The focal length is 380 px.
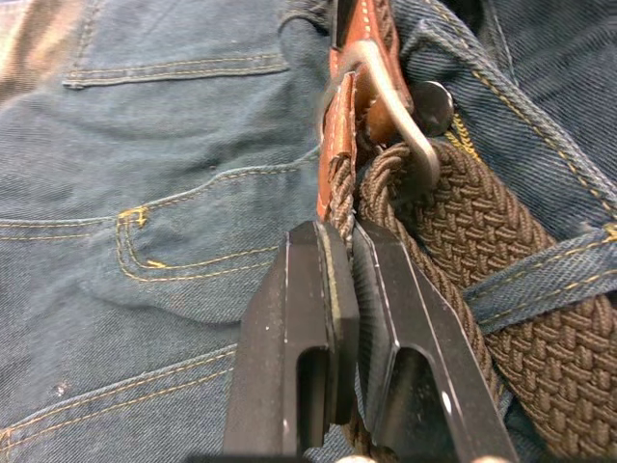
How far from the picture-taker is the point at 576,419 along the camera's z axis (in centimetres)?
7.4

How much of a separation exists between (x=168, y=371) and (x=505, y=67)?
152 mm

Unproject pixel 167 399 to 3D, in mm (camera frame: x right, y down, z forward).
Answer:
(-50, 59, 132)

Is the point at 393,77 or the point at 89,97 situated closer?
the point at 393,77

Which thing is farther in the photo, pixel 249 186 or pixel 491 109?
pixel 249 186

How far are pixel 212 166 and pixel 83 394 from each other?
4.03 inches

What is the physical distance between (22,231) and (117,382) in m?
0.101

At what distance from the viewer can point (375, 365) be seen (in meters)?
0.063

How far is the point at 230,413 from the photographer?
54 mm

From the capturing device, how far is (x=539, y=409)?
78 millimetres

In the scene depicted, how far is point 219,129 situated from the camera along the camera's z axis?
0.168m

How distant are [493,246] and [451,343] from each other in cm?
3.8

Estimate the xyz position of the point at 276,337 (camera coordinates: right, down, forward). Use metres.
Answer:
(-0.005, 0.017, 0.060)

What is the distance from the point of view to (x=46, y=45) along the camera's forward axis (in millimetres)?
246

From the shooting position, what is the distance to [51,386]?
149 mm

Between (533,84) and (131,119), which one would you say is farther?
(131,119)

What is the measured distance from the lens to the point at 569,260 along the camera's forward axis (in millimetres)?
85

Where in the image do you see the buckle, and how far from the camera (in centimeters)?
(400, 126), 9.1 centimeters

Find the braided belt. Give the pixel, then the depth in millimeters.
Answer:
[540,319], 84 millimeters
